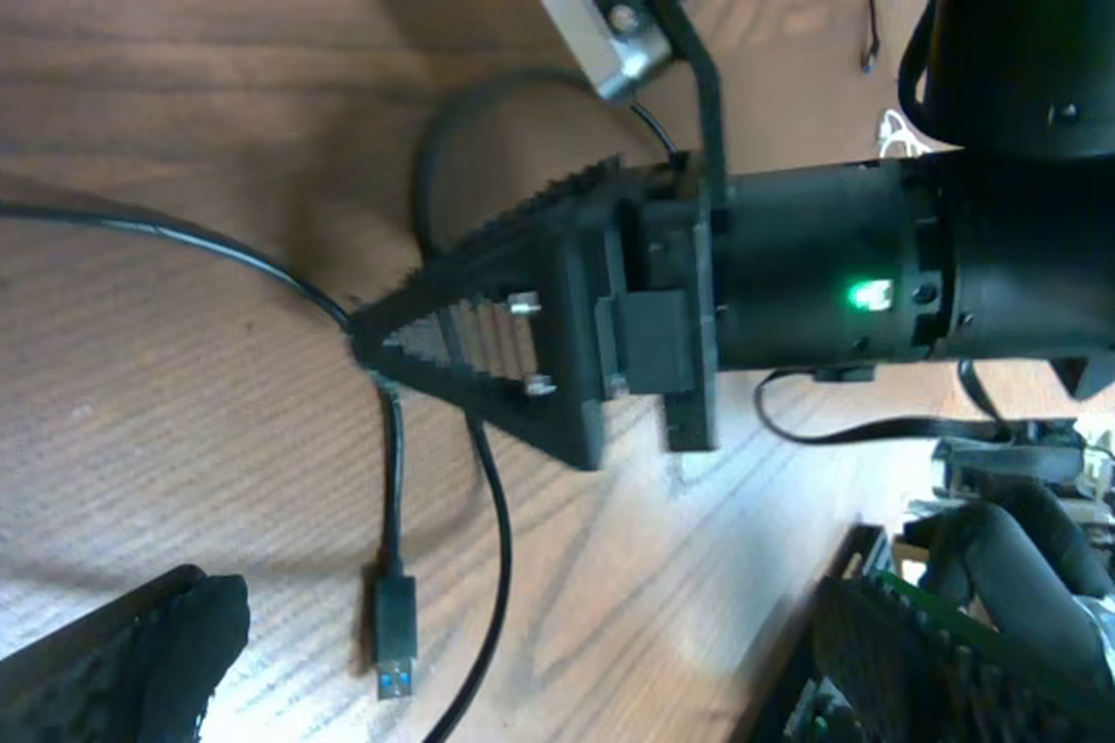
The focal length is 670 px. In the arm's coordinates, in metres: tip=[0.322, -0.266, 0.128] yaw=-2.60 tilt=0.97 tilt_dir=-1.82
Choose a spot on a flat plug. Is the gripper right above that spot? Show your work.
Flat plug: at (393, 624)
Spot straight below the gripper: (184, 539)
Gap right in the image ≈ 0.067 m
Gap up in the image ≈ -0.030 m
Image right, in the arm's axes = (cos(yaw), sin(yaw)) = (cos(-2.60), sin(-2.60)) = (-0.857, -0.516)
Image up, in the arm's axes = (-sin(yaw), cos(yaw)) = (0.516, -0.857)
Move = gap right * image right + gap up * image up = 0.067 * (-0.857, -0.516) + (-0.030) * (0.516, -0.857) = (-0.073, -0.009) m
Goal = tip + move = (0.322, -0.266) + (-0.073, -0.009) = (0.249, -0.275) m
Length of the move = sqrt((-0.073)^2 + (-0.009)^2) = 0.074 m
Lined up (within 0.02 m)? 0.074 >= 0.02, so no
